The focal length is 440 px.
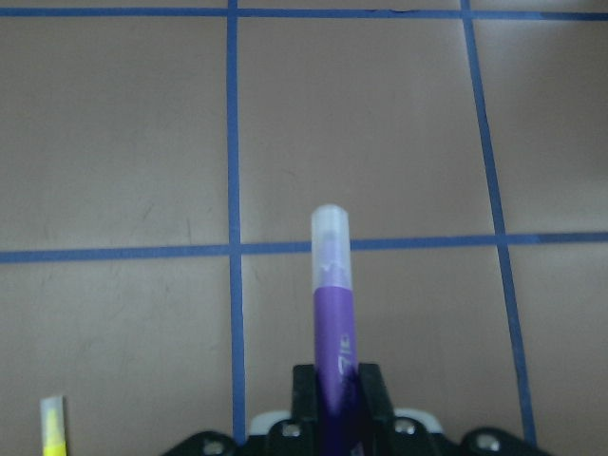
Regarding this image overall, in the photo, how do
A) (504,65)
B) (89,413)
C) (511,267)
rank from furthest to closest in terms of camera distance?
(504,65), (511,267), (89,413)

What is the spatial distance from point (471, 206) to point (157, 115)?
301mm

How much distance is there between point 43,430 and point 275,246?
0.228m

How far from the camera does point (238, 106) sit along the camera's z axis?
1.348 ft

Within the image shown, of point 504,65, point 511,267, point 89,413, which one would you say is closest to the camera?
point 89,413

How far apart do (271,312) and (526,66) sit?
35.0 centimetres

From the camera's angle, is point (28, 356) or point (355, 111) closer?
point (28, 356)

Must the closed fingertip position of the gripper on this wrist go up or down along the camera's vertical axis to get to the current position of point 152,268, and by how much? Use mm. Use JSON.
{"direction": "up", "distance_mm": 24}

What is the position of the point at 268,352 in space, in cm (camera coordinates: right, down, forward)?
(-3.3, 10.3, 36.3)

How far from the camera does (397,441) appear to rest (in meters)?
0.109

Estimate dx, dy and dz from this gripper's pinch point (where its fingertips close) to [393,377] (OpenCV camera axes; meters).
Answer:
(0.059, 0.066, 0.205)

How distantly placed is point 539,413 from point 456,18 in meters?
0.381

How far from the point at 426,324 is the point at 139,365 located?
240 mm

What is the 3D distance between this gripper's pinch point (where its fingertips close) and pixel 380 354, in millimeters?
219

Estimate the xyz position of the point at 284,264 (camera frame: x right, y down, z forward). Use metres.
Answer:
(-0.020, 0.032, 0.380)

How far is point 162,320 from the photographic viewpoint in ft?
1.192

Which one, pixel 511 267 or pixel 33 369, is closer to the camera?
pixel 33 369

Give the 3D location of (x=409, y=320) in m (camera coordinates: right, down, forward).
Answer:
(0.087, 0.080, 0.376)

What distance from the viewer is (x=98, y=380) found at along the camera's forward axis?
350 mm

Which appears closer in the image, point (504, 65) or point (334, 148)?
point (334, 148)

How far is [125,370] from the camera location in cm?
35.3

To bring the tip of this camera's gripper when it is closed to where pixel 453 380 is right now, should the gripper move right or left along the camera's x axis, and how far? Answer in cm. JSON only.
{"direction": "right", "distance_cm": 11.0}

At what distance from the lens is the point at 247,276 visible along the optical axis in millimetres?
376

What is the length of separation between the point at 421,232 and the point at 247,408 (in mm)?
210

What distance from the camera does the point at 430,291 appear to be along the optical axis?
15.08 inches

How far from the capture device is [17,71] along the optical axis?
40.5 cm

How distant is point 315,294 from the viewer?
16.6 cm
